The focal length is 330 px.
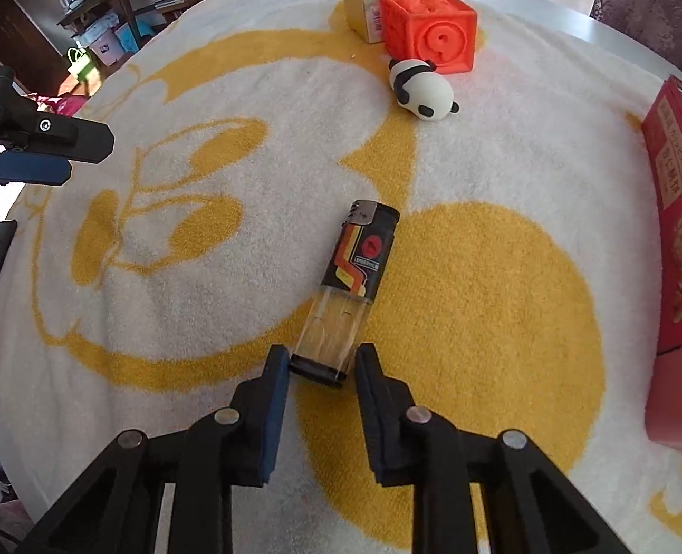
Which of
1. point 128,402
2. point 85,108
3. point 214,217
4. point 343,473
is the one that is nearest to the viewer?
point 343,473

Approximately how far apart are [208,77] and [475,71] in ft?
0.736

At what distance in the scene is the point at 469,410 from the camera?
0.113 m

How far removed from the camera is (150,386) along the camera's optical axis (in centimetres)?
13.3

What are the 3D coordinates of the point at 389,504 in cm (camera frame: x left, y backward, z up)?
(-2.0, -10.3, -8.9)

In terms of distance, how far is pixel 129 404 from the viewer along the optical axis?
0.130m

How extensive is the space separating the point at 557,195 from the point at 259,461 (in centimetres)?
17.8

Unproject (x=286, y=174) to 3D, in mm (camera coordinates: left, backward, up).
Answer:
(30, -171, 57)

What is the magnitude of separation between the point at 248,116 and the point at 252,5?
266 mm

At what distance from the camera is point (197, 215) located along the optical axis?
169 millimetres

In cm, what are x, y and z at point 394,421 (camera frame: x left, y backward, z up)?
(-1.4, -7.8, -3.8)

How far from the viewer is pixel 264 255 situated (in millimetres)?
152

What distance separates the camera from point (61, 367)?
0.471 ft

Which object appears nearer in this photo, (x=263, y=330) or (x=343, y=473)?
(x=343, y=473)

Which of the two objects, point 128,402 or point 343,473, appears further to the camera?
point 128,402

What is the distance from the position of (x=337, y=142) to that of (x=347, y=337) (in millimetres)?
113

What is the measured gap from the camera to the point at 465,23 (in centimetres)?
15.2

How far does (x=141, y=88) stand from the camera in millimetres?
255

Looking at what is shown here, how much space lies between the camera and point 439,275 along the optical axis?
5.39 inches

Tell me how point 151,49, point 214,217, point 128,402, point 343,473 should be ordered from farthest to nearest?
point 151,49
point 214,217
point 128,402
point 343,473

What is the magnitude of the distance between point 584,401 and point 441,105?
0.167m

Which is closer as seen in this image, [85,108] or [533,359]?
[533,359]

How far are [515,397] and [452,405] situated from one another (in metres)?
0.028
